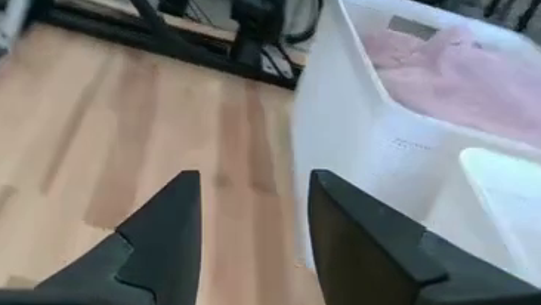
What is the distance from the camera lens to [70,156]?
542 millimetres

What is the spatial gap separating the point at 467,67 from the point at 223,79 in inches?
16.30

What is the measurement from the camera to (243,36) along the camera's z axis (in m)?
0.841

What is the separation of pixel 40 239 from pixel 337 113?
32.4 centimetres

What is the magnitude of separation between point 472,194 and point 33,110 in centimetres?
51.0

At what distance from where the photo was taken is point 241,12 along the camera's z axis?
771 mm

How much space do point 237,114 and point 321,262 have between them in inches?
25.82

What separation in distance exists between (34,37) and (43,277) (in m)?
0.471

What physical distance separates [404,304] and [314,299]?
459 mm

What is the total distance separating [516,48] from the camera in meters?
0.707

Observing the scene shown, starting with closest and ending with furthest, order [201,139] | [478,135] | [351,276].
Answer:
[351,276], [478,135], [201,139]

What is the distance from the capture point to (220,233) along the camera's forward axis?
0.533m

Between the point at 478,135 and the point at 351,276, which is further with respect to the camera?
the point at 478,135

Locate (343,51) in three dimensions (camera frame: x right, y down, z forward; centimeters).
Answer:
(7.9, -11.4, 53.9)

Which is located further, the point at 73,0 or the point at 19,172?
the point at 73,0

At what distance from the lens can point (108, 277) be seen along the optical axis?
0.060 m

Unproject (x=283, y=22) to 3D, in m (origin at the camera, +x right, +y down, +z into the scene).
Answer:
(0.019, -0.216, 0.788)

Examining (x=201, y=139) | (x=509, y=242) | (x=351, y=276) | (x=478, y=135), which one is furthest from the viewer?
(x=201, y=139)

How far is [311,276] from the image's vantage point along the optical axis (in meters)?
0.533

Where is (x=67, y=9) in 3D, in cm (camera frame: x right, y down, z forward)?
(-37.2, -26.0, 80.8)

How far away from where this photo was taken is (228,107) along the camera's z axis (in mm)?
753

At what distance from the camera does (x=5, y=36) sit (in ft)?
2.224

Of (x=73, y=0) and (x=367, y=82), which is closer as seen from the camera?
(x=367, y=82)
